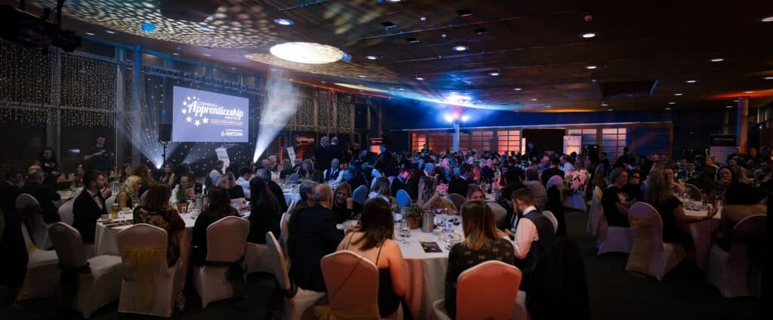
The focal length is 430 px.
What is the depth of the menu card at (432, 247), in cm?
368.4
